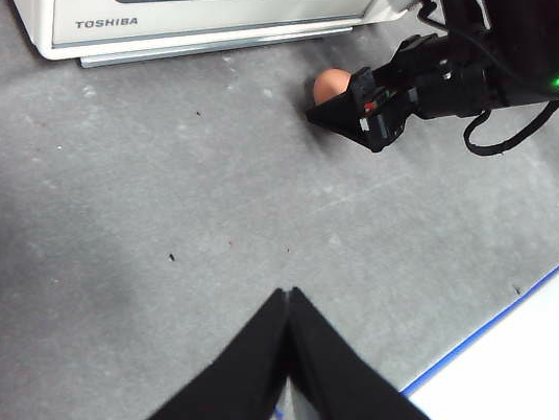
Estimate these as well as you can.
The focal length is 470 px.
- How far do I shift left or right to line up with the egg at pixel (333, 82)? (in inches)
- 1.5 in to the right
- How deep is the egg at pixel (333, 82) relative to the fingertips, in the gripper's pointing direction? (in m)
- 0.322 m
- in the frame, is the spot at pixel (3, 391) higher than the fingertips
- no
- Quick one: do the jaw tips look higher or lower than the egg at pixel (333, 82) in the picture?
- lower
